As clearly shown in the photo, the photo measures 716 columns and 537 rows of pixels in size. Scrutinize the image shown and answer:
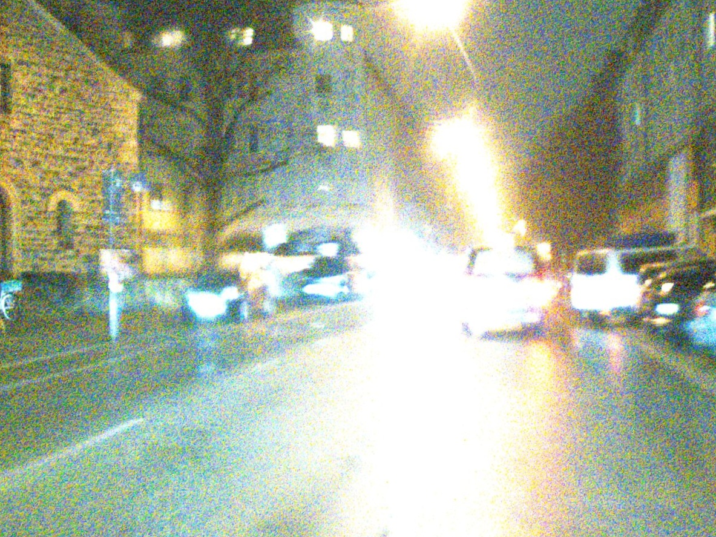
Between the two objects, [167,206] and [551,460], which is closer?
[551,460]

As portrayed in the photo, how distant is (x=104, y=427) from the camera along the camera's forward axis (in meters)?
9.30

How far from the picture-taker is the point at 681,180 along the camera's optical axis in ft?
187

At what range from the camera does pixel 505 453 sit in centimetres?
823

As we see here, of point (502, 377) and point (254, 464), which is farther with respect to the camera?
point (502, 377)

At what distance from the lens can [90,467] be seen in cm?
759

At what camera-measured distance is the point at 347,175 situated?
220 feet

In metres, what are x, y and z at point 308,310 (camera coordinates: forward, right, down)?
(40.13, -2.00, 1.62)

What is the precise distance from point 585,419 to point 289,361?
6804 millimetres

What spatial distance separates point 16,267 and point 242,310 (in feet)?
26.1

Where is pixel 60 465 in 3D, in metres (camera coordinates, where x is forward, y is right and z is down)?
(7.59, -2.29, 1.45)

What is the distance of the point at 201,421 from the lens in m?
9.90

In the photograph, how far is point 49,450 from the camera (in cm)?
834

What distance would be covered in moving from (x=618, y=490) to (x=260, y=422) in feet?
12.7

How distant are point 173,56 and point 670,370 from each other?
196 feet

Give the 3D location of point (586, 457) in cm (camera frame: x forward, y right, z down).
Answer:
(822, 193, 152)

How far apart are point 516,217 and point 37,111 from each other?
91.8 feet

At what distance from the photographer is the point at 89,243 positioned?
102ft

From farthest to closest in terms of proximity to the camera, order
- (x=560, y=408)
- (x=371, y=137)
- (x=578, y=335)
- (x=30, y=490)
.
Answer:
(x=371, y=137) > (x=578, y=335) > (x=560, y=408) > (x=30, y=490)

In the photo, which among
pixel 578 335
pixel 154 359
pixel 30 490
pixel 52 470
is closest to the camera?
pixel 30 490

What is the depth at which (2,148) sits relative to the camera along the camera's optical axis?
93.7 ft

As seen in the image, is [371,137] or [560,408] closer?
[560,408]

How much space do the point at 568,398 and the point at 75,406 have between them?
18.8 ft
